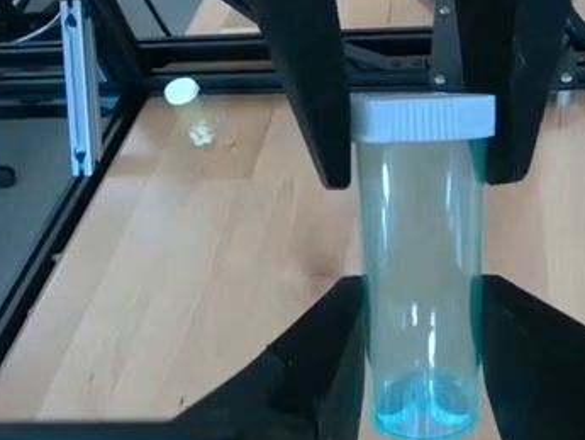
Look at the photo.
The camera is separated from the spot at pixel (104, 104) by 22.2 in.
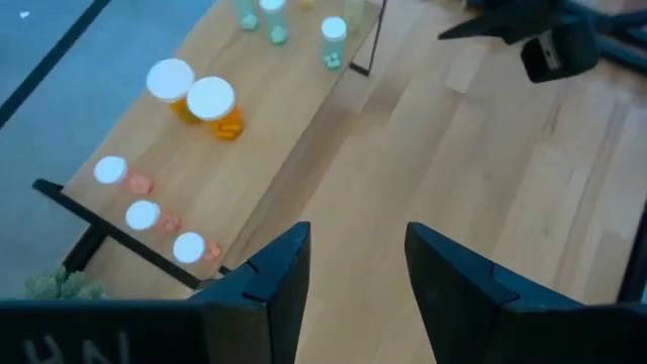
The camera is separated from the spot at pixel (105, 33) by 58.0 in.
